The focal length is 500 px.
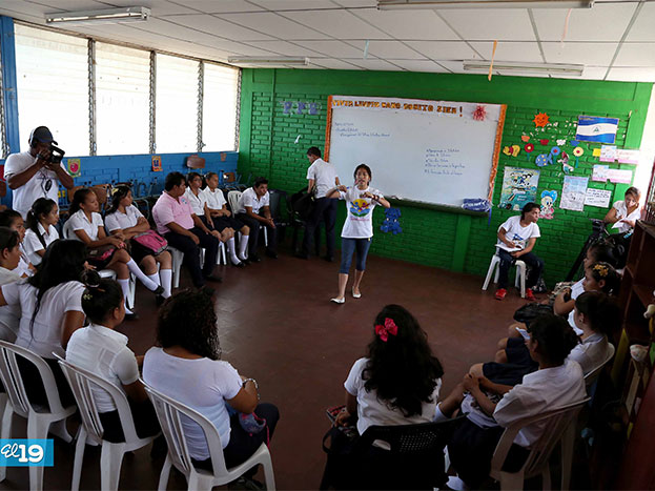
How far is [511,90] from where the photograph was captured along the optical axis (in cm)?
676

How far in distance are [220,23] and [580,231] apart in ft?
17.0

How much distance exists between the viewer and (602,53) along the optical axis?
14.9 feet

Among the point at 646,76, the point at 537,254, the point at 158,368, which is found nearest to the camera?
the point at 158,368

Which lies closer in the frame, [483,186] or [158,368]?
[158,368]

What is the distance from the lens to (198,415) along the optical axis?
194 cm

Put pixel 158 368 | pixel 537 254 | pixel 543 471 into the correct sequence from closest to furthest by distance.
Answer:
pixel 158 368 → pixel 543 471 → pixel 537 254

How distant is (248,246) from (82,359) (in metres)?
4.81

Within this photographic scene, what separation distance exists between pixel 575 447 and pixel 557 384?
3.80 ft

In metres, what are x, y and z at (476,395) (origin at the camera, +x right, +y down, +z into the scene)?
(0.71, 0.72, 2.40)

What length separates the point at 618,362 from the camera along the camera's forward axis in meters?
3.05

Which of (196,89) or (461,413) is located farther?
(196,89)

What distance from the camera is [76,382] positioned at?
219cm

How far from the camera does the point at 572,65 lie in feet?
17.7

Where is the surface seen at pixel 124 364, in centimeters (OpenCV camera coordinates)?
(-93, 54, 226)

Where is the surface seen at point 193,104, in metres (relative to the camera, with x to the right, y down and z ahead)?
(-2.16, -2.28, 8.02)

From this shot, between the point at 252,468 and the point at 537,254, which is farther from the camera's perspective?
the point at 537,254

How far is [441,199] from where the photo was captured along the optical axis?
291 inches

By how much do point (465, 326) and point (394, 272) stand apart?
6.58 ft

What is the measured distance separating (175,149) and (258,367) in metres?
4.94

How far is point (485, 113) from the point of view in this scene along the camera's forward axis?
691 cm

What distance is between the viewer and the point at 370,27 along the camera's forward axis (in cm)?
437

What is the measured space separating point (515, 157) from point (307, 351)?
4342 mm
